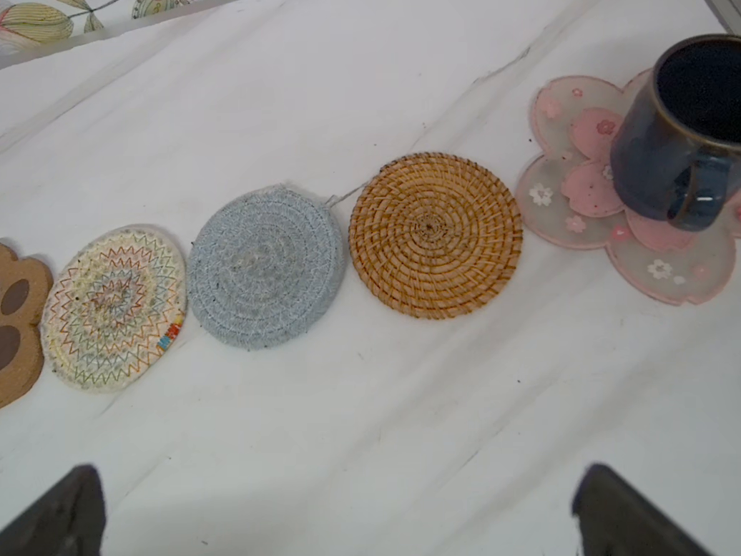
Query: How far into the scene is the rattan coaster @ [435, 231], counting from the camera?
Result: 30.3cm
Query: Any idea how wide the rattan coaster @ [435, 231] is?
Result: 10.5cm
Query: How far away does the navy mug sit from the point where this was shot?
Result: 25.0cm
